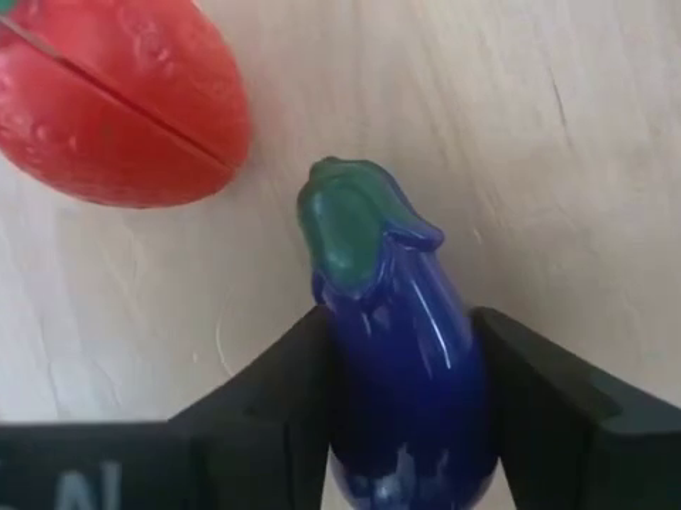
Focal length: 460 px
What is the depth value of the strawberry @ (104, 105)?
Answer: ~6.8cm
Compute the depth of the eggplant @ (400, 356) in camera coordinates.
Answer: ~7.8cm
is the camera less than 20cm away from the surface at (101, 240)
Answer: Yes
